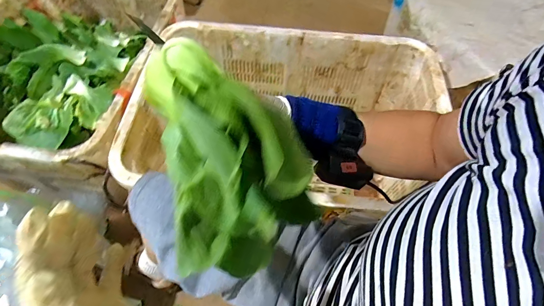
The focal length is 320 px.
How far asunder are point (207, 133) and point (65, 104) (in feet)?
2.43

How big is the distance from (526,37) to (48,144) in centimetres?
117.7

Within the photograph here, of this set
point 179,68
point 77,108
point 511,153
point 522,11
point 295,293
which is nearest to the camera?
point 511,153

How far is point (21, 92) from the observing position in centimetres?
83.4

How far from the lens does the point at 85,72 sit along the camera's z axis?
0.86 metres

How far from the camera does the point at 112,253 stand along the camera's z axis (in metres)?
0.28

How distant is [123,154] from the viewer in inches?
24.86

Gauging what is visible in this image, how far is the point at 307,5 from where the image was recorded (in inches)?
62.43

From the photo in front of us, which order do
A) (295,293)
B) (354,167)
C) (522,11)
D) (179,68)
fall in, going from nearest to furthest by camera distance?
(179,68) → (354,167) → (295,293) → (522,11)

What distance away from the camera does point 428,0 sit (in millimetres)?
935

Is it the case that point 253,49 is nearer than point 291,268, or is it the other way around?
point 291,268

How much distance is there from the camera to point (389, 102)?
0.95m

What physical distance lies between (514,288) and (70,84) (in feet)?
3.15

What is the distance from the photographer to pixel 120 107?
66.0cm

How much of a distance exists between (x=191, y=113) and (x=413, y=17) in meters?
0.93

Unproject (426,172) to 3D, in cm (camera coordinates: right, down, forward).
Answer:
(19.1, 2.4, 39.9)

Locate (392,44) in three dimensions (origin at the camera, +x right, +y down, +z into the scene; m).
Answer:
(0.303, -0.274, 0.814)

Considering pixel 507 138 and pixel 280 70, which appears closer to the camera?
pixel 507 138

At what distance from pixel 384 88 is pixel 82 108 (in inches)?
31.57

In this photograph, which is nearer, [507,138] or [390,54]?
[507,138]

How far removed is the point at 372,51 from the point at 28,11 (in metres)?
0.94

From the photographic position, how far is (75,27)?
3.161 ft

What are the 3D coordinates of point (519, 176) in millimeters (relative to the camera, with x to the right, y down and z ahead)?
(156, 15, 203)
